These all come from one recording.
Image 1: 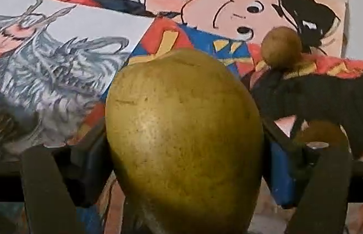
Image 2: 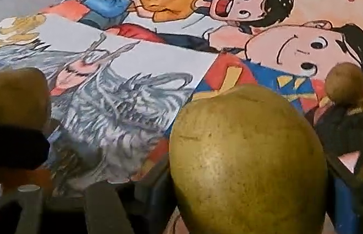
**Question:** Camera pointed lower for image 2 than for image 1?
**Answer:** no

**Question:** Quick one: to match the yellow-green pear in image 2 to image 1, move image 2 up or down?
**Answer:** up

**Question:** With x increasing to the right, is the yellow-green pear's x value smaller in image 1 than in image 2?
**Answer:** yes

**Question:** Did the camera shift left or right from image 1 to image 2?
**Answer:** left

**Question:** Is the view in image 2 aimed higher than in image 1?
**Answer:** yes

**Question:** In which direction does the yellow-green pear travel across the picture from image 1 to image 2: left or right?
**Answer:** right

